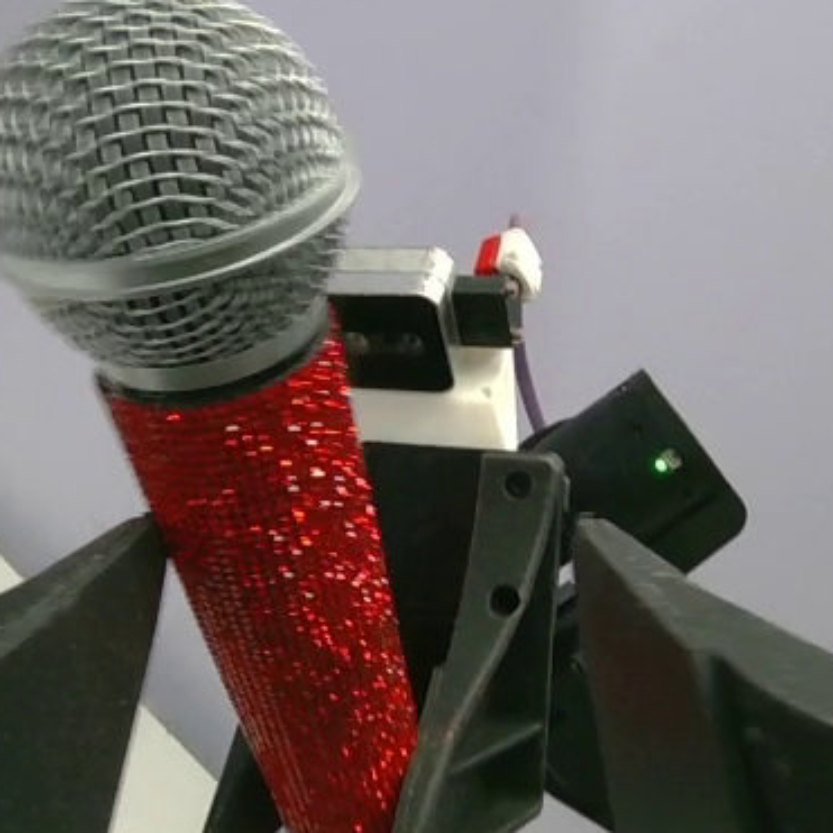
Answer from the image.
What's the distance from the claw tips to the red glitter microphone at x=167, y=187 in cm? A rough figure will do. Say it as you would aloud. seven centimetres
